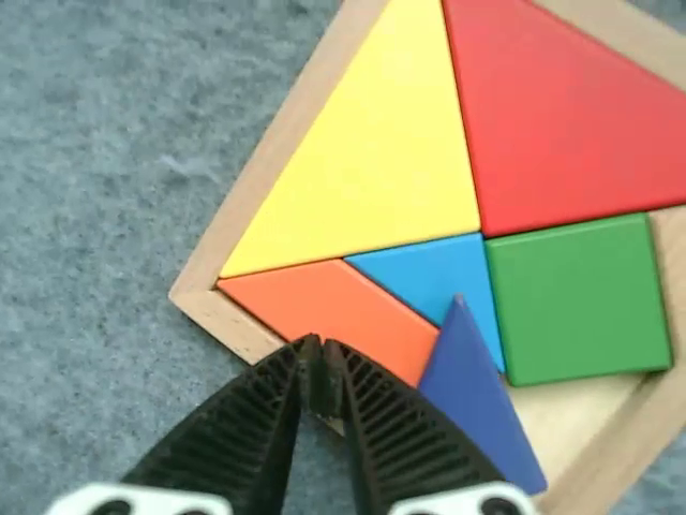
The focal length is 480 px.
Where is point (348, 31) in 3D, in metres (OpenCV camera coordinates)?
(-0.002, -0.055, 0.118)

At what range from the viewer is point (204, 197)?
5.41 inches

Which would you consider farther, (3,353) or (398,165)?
(3,353)

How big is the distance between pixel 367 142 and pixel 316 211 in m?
0.021

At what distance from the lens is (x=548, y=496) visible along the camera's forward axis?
120 mm

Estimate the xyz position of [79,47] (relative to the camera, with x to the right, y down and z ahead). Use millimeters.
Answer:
(-81, -62, 143)

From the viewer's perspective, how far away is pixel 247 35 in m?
0.133

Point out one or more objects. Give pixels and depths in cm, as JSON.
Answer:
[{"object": "dark blue triangle", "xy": [472, 387], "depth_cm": 10.8}, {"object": "large red triangle", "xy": [557, 106], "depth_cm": 10.9}, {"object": "large yellow triangle", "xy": [375, 160], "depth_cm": 11.8}, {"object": "small light blue triangle", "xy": [434, 274], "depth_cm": 11.6}, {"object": "green square", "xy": [573, 295], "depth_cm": 11.1}]

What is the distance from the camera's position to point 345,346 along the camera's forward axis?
0.119 metres

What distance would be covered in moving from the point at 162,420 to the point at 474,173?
0.112 metres

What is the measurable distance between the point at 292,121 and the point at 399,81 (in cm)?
2.8

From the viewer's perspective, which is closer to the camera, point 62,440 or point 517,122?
point 517,122

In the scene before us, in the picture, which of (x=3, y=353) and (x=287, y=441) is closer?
(x=287, y=441)

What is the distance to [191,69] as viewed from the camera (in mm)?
136

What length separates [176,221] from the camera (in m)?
0.139

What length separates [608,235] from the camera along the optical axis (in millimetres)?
109

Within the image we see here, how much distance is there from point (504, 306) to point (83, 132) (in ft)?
0.423

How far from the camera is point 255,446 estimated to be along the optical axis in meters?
0.087
